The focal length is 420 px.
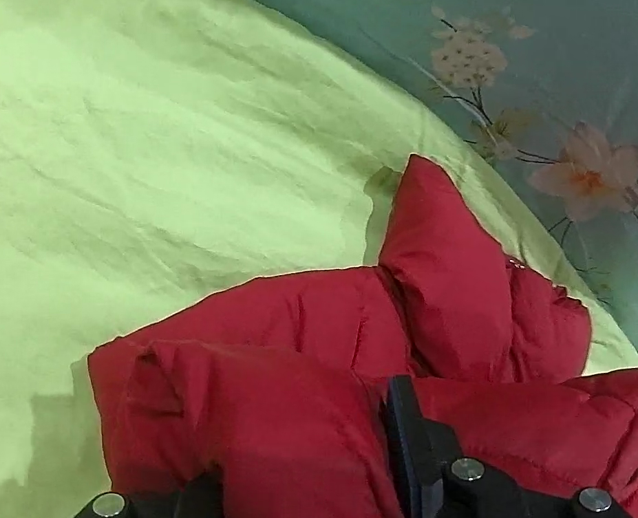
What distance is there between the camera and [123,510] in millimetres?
67

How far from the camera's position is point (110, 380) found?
5.29 inches

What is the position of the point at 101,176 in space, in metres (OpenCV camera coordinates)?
(-0.096, -0.037, 0.168)

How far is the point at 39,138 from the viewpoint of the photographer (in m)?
0.153

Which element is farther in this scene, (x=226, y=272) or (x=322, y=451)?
(x=226, y=272)

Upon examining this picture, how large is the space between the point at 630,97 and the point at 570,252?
0.646 feet

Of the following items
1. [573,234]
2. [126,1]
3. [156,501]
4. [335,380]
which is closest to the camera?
[156,501]

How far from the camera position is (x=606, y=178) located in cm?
28.1

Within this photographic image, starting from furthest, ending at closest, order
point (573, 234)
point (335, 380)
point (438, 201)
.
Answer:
point (573, 234) > point (438, 201) > point (335, 380)

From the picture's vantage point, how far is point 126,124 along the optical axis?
179 millimetres

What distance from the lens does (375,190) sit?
265 millimetres

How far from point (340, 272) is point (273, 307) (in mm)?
50

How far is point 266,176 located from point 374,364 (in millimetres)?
113

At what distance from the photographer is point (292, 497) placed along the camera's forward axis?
7.1cm

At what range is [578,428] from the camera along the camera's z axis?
0.373 ft

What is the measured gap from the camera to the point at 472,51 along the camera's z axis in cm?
22.8

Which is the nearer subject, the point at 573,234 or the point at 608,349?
the point at 573,234

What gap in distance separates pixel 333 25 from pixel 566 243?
29.9 centimetres

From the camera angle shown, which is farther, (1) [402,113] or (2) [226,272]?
(1) [402,113]

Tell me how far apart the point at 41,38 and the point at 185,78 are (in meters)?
0.083

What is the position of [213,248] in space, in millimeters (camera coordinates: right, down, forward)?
(-49, -5, 194)

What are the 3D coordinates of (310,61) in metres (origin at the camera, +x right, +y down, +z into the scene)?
(-0.007, -0.115, 0.230)

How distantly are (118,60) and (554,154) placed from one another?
0.298 m
